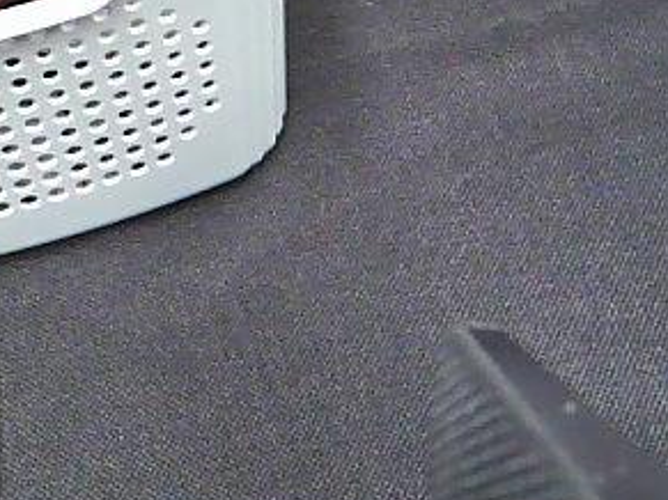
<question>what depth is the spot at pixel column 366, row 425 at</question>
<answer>It's 39.2 cm away.</answer>
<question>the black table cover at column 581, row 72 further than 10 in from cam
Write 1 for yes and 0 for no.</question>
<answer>1</answer>
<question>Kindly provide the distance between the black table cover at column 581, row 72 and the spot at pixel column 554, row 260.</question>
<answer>Estimated: 9.5 cm.</answer>
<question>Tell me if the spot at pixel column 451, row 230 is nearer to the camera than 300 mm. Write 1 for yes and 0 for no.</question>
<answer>0</answer>
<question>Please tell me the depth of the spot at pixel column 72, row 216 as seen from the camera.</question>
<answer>Depth: 41.3 cm.</answer>
